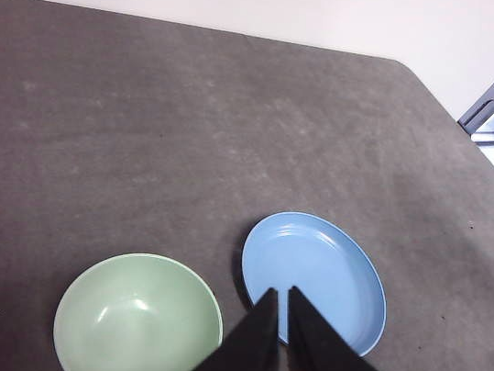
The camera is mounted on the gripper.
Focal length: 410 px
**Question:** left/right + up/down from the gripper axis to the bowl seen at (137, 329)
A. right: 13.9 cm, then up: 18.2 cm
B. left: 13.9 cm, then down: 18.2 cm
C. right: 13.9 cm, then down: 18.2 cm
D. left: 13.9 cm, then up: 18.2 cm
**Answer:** B.

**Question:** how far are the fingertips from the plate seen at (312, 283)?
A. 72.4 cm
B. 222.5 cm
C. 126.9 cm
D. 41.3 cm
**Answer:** D.

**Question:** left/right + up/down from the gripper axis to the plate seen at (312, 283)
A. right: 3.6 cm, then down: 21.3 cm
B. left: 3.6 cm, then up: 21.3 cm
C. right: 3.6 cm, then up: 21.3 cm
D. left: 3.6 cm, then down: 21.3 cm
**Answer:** A.

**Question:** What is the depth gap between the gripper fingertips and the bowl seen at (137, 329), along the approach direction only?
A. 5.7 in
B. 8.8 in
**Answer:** B.

